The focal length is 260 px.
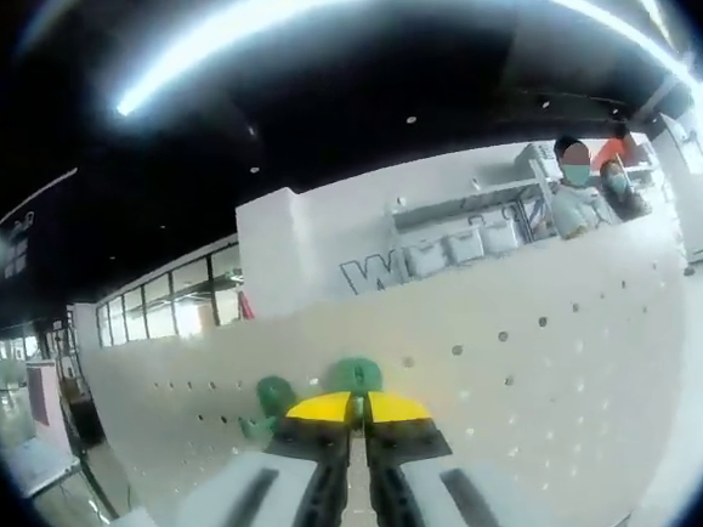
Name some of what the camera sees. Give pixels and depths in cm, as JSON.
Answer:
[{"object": "plate", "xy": [533, 374], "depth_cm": 10.3}, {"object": "green hook", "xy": [355, 373], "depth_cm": 11.7}]

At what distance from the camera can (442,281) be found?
121 millimetres

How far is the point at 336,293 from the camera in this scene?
8.793 ft

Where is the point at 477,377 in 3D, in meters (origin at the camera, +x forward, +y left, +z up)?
(0.110, -0.064, -0.057)

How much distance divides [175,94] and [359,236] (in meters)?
2.265

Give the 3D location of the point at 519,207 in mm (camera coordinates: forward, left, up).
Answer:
(2348, -1834, 636)

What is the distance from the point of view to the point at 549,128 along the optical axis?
2.182 metres

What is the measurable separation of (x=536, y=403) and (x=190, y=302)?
4.609m

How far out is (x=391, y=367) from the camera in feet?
0.392

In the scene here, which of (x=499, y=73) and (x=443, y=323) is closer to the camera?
(x=443, y=323)

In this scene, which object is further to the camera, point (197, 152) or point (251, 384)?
point (197, 152)

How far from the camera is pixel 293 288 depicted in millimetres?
2541

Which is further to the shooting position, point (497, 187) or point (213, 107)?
point (497, 187)

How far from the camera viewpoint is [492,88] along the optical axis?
1756 millimetres

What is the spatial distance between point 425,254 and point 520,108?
206.3 centimetres

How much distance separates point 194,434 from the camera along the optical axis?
0.136m

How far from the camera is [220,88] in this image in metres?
1.404

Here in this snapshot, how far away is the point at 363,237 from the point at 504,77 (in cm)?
226.1
